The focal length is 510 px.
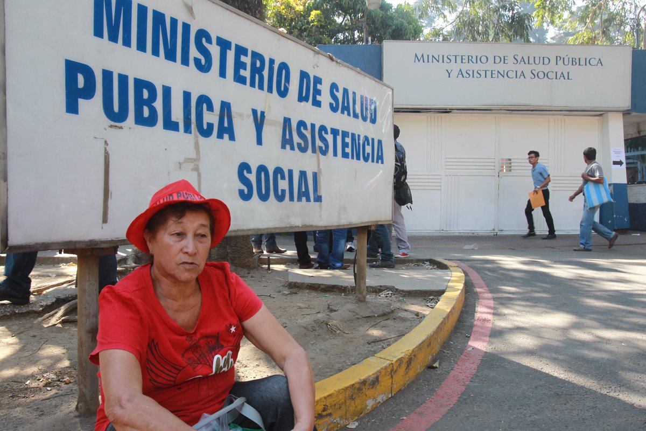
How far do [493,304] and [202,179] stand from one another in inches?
145

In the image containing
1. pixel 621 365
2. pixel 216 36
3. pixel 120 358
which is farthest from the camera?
pixel 621 365

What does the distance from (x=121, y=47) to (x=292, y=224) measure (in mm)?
1605

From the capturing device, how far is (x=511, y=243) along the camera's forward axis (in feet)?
33.7

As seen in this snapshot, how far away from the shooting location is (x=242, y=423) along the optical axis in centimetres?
183

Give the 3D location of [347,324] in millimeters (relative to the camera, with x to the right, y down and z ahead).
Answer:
(197, 874, 4098)

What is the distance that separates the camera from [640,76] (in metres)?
12.1

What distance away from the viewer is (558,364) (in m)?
3.53

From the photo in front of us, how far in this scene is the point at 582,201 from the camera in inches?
474

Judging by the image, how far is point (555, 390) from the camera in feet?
10.1

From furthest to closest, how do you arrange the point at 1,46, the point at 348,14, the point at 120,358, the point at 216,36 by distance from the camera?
1. the point at 348,14
2. the point at 216,36
3. the point at 1,46
4. the point at 120,358

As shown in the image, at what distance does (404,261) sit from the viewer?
296 inches

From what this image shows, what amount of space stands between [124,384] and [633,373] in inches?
128

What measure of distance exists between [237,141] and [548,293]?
4215 mm

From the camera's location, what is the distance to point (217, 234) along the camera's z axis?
79.2 inches

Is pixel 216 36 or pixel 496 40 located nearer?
pixel 216 36

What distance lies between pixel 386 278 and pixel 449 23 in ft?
68.6

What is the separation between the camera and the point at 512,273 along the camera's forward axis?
22.2 ft

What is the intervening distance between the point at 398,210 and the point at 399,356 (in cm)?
451

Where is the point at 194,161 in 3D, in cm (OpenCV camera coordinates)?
(-67, -28, 263)

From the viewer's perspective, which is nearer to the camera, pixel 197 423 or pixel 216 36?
pixel 197 423

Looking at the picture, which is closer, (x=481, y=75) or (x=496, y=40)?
(x=481, y=75)

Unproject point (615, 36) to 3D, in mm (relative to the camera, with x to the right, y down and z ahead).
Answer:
(16490, -10058, 28672)
